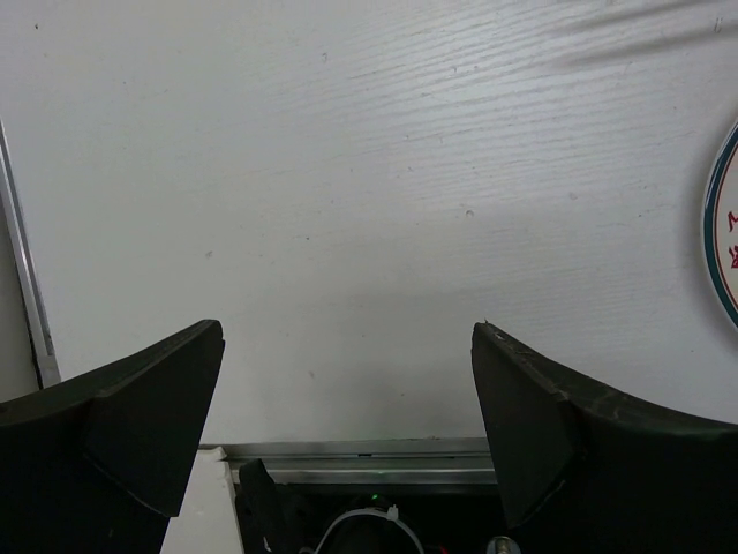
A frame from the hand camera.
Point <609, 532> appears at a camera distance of 7 cm.
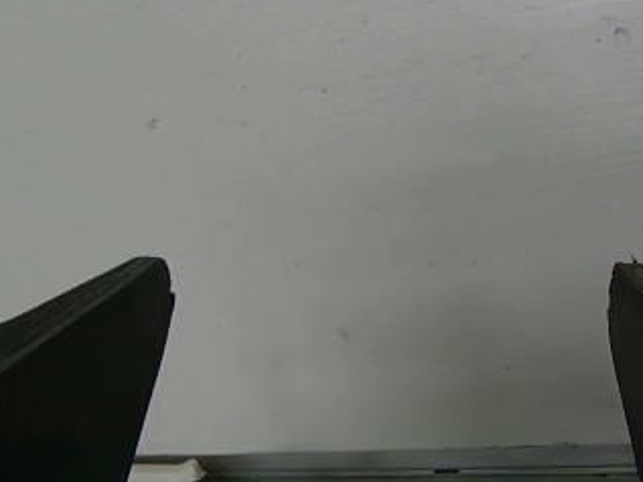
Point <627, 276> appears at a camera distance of 13 cm.
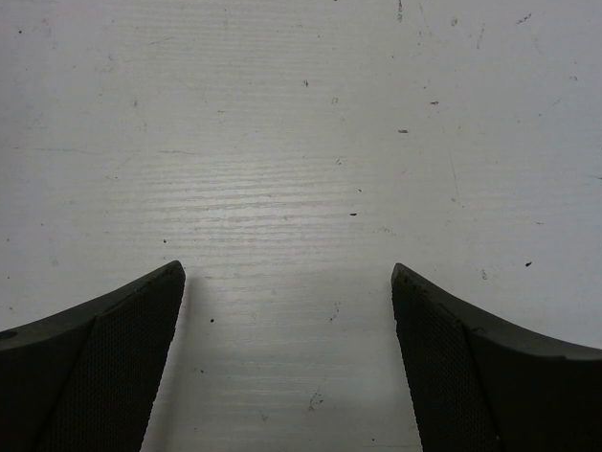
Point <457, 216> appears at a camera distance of 17 cm.
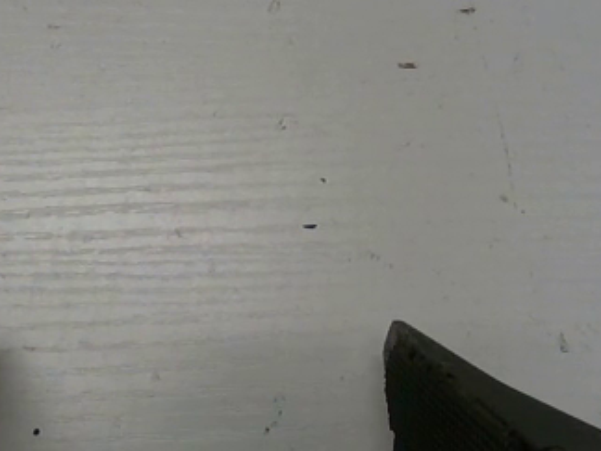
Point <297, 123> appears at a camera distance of 17 cm.
